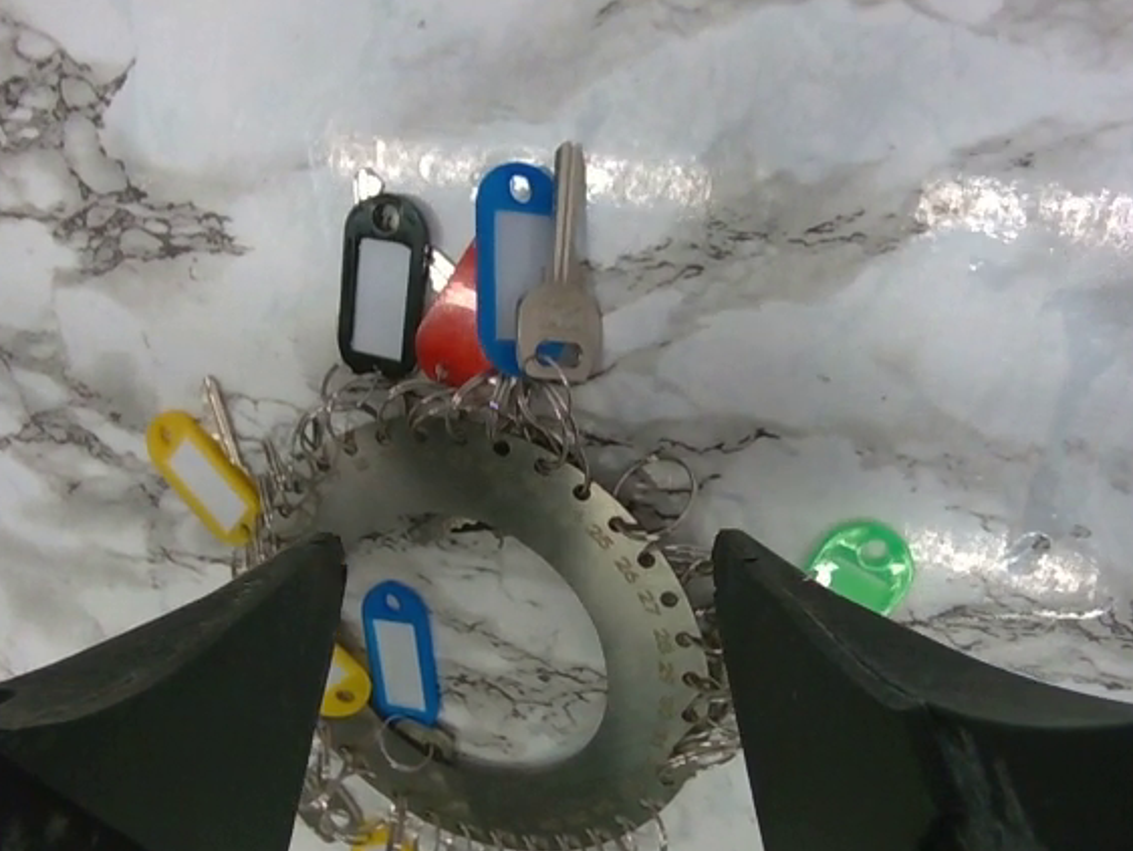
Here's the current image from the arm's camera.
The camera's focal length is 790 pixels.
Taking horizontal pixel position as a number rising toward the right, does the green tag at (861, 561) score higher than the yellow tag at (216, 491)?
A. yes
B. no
A
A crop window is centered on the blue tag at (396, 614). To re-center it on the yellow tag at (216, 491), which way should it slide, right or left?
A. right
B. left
B
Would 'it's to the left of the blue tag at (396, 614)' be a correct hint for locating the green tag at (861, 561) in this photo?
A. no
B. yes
A
